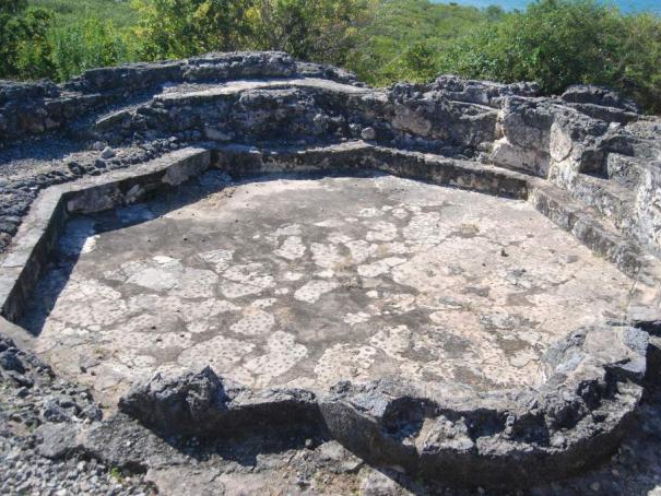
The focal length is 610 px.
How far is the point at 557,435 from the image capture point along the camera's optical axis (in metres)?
3.09

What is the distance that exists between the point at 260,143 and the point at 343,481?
5855mm

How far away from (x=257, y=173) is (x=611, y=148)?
4.29m

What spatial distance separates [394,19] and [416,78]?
1125 cm

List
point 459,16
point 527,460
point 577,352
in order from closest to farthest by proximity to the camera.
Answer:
point 527,460
point 577,352
point 459,16

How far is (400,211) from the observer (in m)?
7.05

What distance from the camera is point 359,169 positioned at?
27.2ft

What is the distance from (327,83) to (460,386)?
22.1 feet

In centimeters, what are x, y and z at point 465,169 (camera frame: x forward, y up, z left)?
(763, 98, -169)

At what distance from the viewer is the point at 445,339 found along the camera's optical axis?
15.7 ft

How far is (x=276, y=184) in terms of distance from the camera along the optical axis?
7.80 metres

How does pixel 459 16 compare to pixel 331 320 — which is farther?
pixel 459 16

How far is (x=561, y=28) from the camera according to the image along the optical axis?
10283 mm

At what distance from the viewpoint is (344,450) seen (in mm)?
3296

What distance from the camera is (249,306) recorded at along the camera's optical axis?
518 centimetres

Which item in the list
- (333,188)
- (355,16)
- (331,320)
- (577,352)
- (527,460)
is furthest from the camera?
(355,16)

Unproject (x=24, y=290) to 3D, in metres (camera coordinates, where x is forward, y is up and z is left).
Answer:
(5.06, -0.34, 2.50)

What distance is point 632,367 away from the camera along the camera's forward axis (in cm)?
348

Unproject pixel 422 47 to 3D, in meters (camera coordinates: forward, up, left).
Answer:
(13.03, 4.27, -1.96)

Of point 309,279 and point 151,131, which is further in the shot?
point 151,131

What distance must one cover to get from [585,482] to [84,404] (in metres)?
2.80

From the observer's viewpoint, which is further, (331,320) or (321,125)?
(321,125)

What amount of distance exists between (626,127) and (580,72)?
219 cm
